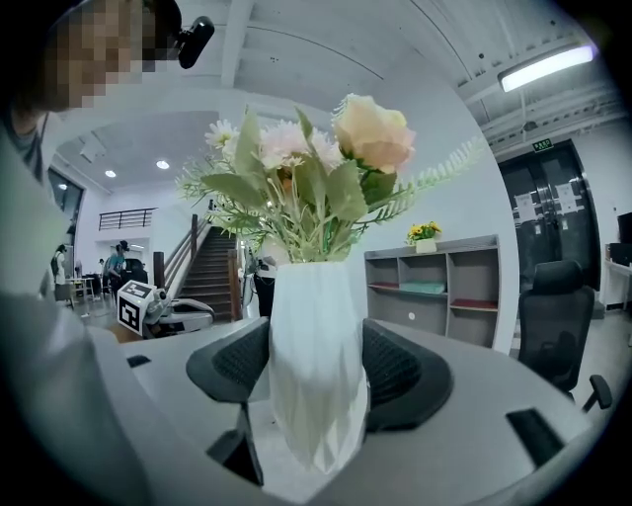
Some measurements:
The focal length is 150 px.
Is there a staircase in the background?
Yes, a staircase with a handrail rises in the background.
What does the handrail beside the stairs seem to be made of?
It seems to be made of brown wood.
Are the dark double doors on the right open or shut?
They look shut.
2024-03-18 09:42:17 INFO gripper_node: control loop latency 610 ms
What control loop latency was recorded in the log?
610 ms
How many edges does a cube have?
Twelve edges
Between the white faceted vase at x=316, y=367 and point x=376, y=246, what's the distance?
117.2 centimeters.
